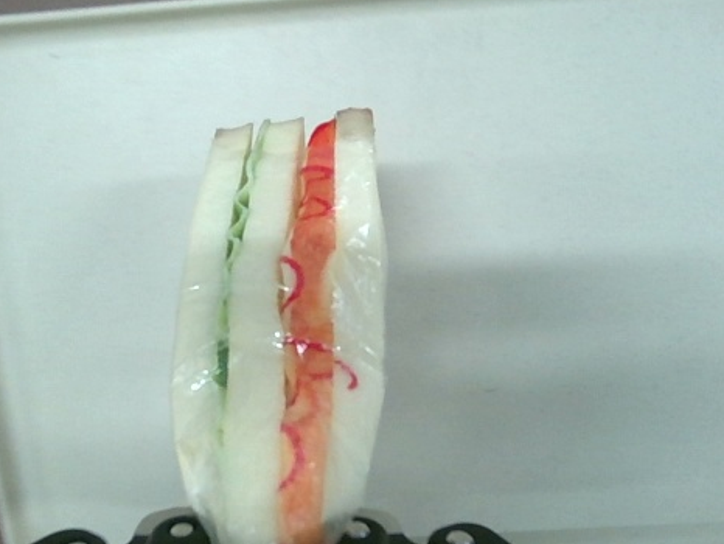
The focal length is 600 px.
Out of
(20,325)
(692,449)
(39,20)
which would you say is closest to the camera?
(39,20)

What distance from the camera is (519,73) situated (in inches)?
10.12

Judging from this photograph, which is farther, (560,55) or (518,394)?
(518,394)

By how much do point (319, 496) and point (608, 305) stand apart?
7.98 inches

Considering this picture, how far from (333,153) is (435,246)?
0.387 feet

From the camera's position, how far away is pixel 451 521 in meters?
0.291

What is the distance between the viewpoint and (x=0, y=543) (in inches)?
11.36

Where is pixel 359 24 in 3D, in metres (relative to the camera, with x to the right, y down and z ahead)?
(-0.001, -0.102, 0.251)

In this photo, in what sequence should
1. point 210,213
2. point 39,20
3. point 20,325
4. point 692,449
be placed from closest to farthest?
point 210,213
point 39,20
point 20,325
point 692,449

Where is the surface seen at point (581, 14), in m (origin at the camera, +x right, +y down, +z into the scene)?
(0.089, -0.105, 0.254)

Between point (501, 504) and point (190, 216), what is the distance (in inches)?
7.83

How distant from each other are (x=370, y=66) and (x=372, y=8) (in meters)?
0.023

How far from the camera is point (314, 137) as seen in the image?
0.539 feet

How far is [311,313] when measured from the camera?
0.130 metres

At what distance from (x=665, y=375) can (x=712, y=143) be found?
0.103 m

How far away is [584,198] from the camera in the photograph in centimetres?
26.7

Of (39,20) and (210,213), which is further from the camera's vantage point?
(39,20)

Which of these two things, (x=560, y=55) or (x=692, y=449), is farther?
(x=692, y=449)

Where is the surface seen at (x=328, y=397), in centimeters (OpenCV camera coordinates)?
(-0.7, 2.5, 12.2)

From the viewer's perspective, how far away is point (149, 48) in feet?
0.819

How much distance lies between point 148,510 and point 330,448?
213 mm

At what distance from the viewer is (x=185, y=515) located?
12.2cm

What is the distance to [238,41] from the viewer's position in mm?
251
